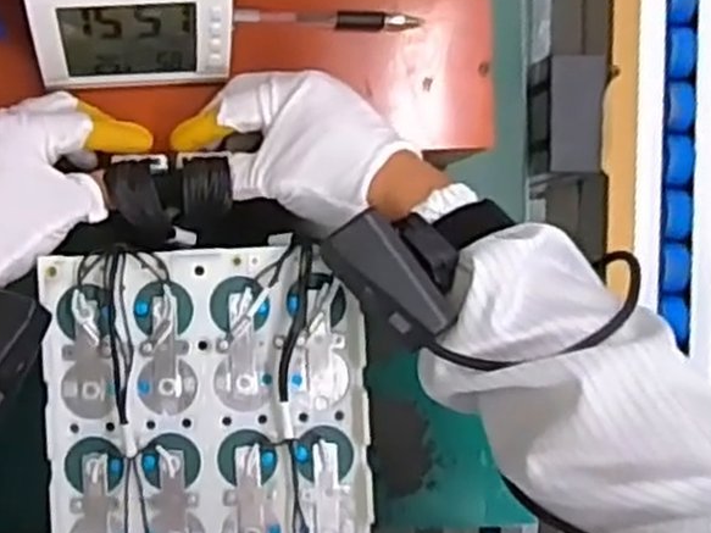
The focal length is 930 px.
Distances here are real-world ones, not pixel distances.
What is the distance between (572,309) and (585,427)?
6.0cm

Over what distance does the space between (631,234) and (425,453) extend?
0.673 feet

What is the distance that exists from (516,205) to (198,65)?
27.4 centimetres

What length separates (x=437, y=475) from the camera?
26.67 inches

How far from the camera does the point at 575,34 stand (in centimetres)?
72.3

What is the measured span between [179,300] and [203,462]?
0.298 ft

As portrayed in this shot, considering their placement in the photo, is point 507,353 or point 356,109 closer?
point 507,353

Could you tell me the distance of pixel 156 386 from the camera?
0.50 m

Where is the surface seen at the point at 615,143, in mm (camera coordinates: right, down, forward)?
(169, -82, 679)

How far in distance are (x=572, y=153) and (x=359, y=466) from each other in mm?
284

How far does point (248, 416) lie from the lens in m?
0.51

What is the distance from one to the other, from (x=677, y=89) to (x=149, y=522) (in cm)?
47.4

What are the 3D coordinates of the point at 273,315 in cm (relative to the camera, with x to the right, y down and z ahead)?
(-4.7, 2.7, 51.1)

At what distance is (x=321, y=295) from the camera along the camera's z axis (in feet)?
1.69

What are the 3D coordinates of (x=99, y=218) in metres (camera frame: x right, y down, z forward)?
(-0.145, -0.027, 0.508)

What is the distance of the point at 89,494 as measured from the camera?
0.49 meters

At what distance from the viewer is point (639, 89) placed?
0.70 m

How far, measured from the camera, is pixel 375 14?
58.3 centimetres

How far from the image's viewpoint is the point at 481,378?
1.465ft
